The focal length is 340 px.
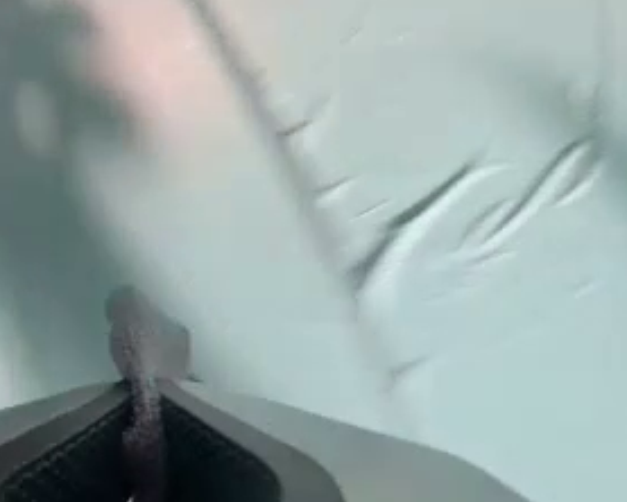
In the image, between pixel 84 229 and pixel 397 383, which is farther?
pixel 84 229

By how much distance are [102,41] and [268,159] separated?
17.7 centimetres

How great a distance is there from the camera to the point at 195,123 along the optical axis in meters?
0.179

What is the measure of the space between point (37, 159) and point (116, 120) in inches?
3.17

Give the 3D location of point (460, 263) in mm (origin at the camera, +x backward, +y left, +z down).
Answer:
(-155, -62, 6)

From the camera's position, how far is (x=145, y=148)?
18.0 centimetres

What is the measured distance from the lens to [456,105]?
16.5 centimetres

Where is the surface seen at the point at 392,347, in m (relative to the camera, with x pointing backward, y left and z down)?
(-0.153, -0.034, 0.040)

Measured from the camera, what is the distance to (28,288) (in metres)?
0.177

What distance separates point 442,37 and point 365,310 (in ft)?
0.465

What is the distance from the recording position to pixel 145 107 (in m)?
0.185

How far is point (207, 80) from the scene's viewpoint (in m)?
0.182

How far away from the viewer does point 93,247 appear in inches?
6.88

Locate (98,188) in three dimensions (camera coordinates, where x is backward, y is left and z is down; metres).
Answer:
(-0.180, 0.130, -0.039)

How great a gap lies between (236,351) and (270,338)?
0.058 feet

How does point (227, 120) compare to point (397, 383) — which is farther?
point (227, 120)

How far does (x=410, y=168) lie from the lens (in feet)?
0.535

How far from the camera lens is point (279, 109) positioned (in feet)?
0.572

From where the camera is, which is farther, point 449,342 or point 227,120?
point 227,120

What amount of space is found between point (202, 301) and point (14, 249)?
0.528ft

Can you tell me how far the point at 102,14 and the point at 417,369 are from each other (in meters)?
0.323
